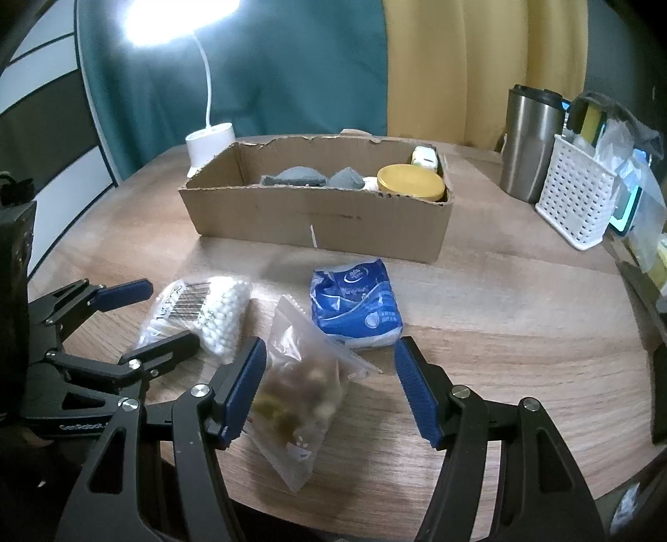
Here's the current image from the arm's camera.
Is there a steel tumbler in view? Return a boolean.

true

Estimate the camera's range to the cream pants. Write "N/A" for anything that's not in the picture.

N/A

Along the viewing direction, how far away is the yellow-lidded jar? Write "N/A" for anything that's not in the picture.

18.8 centimeters

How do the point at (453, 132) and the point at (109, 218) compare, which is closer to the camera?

the point at (109, 218)

